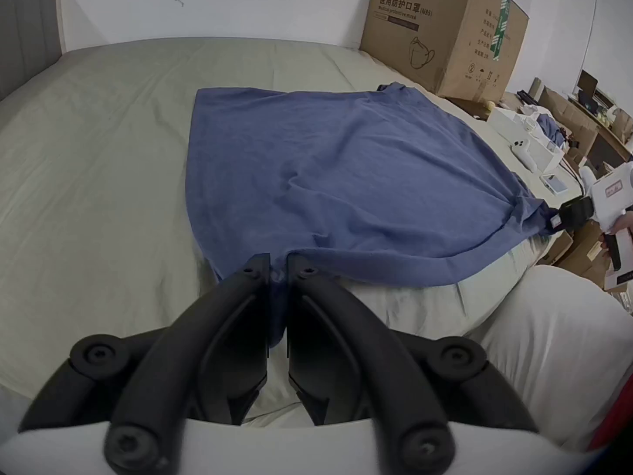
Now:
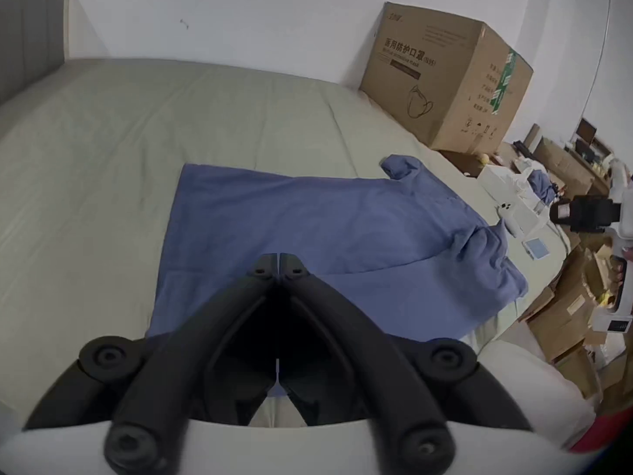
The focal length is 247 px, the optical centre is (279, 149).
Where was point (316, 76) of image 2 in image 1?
[315, 39]
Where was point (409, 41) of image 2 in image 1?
out of view
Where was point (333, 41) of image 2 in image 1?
[328, 3]
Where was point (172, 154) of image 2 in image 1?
[184, 106]
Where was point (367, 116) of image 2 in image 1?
[371, 69]
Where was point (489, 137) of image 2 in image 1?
[492, 84]
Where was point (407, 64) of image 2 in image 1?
[405, 18]
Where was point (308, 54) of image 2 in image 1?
[305, 19]
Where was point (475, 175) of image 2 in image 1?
[484, 118]
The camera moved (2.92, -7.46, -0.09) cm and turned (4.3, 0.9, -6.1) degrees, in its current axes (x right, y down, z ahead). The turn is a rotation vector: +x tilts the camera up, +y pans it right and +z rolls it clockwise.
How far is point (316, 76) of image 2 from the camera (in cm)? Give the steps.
Same point in image 1: (315, 39)
Lens distortion: too large to triangulate
Estimated depth ~ 121.4 cm
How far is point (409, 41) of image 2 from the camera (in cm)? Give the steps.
Same point in image 1: out of view, so can't triangulate
Estimated depth ~ 91.2 cm
